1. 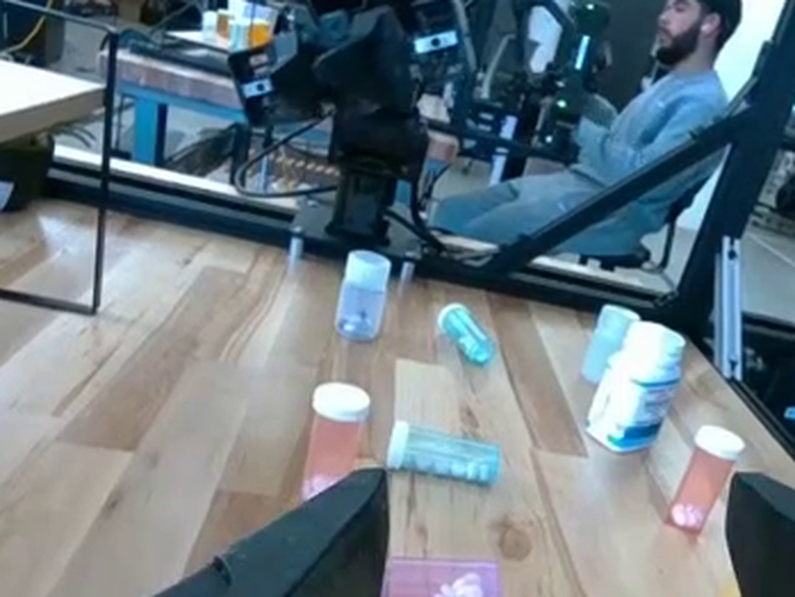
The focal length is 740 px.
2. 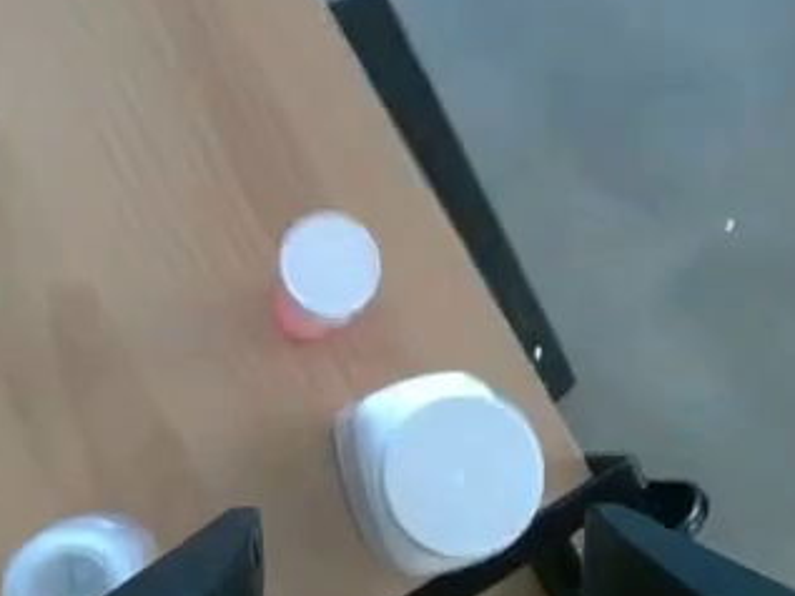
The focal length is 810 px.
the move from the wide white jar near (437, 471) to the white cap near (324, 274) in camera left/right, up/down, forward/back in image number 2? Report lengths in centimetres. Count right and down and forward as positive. [-2.7, -4.9, 2.5]
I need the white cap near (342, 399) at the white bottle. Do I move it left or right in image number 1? right
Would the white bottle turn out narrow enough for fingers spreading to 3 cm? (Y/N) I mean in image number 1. N
